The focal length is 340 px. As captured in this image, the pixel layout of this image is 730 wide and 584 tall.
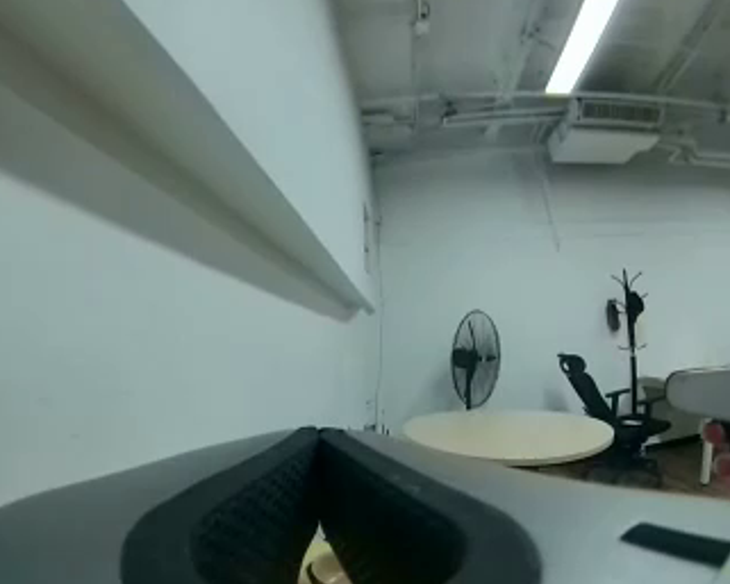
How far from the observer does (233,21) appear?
0.438 metres

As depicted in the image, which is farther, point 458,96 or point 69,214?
point 458,96

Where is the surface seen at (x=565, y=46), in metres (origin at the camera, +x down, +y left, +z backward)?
(-1.472, -1.294, -1.717)

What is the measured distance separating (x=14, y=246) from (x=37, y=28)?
242 mm

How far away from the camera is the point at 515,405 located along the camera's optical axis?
10.187 feet

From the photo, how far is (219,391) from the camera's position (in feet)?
2.315

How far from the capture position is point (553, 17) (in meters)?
1.894

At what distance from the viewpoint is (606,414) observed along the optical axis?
2513mm

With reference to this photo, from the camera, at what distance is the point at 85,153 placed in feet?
1.108

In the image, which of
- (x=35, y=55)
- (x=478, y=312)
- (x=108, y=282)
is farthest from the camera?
(x=478, y=312)

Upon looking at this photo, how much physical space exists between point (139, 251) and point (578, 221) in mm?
3935

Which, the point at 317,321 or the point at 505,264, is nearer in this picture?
the point at 317,321

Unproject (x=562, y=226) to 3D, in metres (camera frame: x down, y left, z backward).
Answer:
(-0.650, -2.060, -3.348)

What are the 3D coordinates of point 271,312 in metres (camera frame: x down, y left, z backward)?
(0.067, 0.292, -1.050)

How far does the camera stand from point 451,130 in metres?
3.346

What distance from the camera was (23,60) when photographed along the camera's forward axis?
218 mm

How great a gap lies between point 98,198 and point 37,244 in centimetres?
11.9

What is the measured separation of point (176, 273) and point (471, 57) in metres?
2.667

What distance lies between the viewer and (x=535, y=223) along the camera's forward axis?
3.371 m

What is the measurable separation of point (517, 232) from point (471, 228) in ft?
1.535

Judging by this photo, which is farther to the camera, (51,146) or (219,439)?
(219,439)

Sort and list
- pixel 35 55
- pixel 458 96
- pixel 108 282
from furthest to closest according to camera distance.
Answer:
pixel 458 96
pixel 108 282
pixel 35 55

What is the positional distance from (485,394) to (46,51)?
3.288 meters
